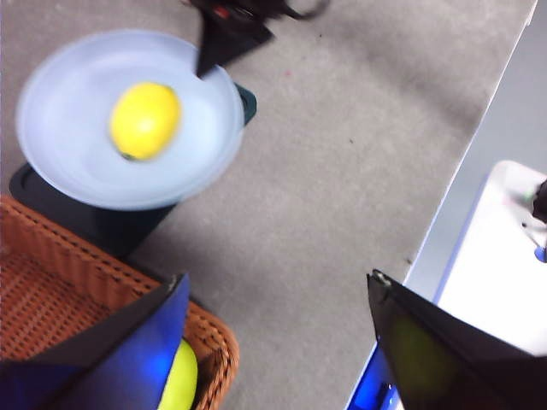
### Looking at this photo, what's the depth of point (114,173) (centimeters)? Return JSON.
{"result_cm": 39}

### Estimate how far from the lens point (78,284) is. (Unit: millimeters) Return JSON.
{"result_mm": 372}

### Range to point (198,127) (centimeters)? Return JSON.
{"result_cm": 42}

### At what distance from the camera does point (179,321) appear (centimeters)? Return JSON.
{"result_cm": 10}

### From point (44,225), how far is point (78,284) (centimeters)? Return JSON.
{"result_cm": 7}

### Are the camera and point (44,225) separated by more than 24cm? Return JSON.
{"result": true}

